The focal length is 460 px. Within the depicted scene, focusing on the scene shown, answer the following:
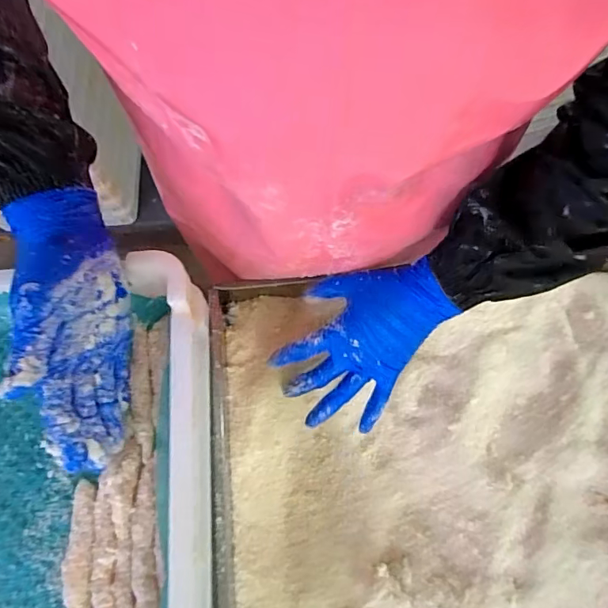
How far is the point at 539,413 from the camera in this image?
1.544 feet

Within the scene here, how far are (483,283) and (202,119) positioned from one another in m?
0.253

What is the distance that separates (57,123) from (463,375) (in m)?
0.423

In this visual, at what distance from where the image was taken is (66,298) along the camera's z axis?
0.326 metres

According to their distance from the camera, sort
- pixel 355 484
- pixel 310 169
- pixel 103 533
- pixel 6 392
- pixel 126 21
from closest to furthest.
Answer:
pixel 126 21 < pixel 310 169 < pixel 6 392 < pixel 103 533 < pixel 355 484

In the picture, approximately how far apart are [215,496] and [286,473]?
100 mm

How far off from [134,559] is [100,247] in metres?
0.233

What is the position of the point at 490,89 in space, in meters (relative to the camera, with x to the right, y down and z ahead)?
(0.090, -0.103, 0.213)

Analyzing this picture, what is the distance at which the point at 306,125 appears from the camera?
0.229 m

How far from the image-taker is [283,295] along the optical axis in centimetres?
52.3

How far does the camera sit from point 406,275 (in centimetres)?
40.6

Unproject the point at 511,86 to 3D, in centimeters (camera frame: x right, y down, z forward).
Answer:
(10.0, -10.4, 21.1)

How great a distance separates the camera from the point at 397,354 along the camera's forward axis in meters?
0.430

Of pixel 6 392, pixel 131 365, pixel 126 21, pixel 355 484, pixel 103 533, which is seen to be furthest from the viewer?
pixel 355 484

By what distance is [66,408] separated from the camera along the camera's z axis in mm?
339

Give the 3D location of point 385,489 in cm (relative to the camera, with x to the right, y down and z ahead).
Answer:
(8.7, 19.6, 47.5)

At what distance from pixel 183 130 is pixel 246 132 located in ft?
0.160

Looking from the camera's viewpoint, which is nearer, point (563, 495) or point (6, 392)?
point (6, 392)

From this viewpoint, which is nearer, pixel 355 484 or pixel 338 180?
pixel 338 180

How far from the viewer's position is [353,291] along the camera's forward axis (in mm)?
432

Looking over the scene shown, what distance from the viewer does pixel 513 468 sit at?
0.451 m

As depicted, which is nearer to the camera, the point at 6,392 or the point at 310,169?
the point at 310,169

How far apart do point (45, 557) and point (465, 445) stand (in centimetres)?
37.1
